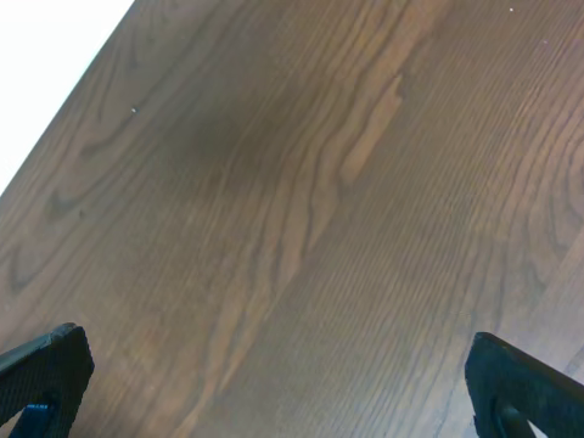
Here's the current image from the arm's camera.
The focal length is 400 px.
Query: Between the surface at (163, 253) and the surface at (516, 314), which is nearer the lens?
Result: the surface at (516, 314)
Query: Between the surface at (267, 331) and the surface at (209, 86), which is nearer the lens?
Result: the surface at (267, 331)
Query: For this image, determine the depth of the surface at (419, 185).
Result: about 36.3 cm
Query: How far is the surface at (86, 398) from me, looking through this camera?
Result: about 38.3 cm
